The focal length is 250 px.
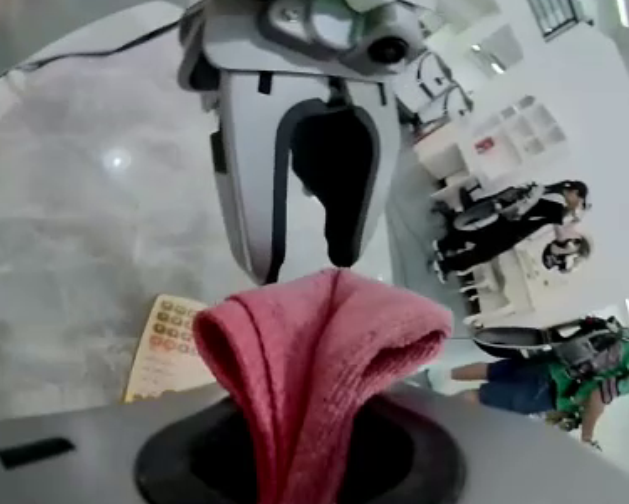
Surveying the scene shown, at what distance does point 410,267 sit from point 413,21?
2.259 m

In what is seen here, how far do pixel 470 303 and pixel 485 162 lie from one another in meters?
1.920

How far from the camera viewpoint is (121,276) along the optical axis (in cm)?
20.2

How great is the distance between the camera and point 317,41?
0.261 ft

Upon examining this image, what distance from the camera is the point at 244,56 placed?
7.5 centimetres

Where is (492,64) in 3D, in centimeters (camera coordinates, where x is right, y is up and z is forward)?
(325.8, 338.9, 341.3)

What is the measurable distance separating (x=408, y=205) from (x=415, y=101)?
2045mm

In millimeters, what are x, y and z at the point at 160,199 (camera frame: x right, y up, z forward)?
(-170, 58, 249)

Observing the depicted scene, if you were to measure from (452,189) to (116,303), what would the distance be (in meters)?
3.586

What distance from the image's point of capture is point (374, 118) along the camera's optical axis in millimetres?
130

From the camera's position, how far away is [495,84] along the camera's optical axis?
3.048 metres

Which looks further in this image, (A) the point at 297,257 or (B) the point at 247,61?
(A) the point at 297,257

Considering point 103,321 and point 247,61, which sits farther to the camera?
point 103,321

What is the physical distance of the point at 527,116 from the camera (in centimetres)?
257.1

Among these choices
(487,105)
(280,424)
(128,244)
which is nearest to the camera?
(280,424)

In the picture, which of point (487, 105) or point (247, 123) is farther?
point (487, 105)

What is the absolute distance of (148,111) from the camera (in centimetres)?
26.8

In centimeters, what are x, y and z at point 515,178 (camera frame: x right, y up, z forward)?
(252.6, 90.4, 263.1)

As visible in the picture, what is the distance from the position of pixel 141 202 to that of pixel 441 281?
2.741 m

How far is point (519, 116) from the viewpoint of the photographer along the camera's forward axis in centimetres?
266.9

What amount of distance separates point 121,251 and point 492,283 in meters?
3.213

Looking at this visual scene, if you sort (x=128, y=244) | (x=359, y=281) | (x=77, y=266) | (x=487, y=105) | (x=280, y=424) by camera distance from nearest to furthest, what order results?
(x=280, y=424)
(x=359, y=281)
(x=77, y=266)
(x=128, y=244)
(x=487, y=105)

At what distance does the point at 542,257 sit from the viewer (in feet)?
7.293
